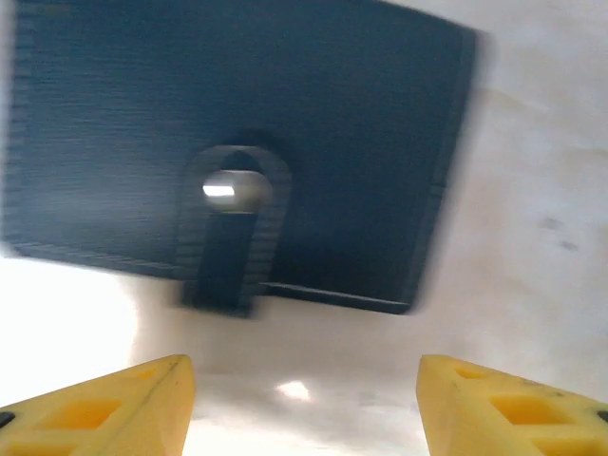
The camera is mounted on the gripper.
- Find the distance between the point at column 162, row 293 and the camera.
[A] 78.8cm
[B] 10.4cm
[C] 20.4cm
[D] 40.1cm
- [B]
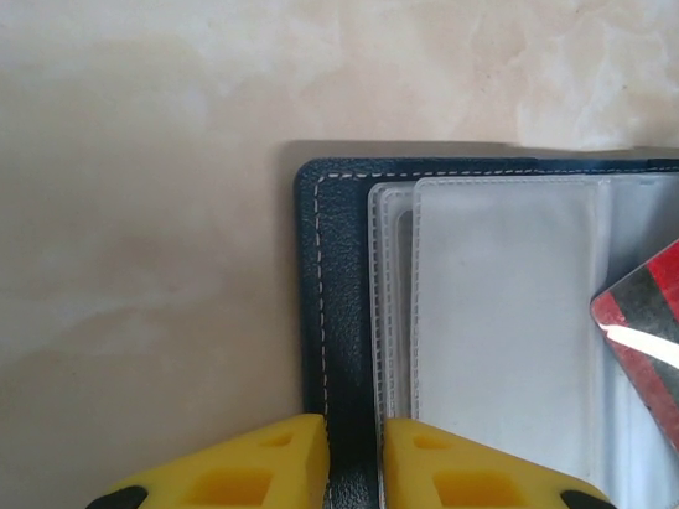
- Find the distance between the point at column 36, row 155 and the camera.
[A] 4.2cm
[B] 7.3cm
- [B]
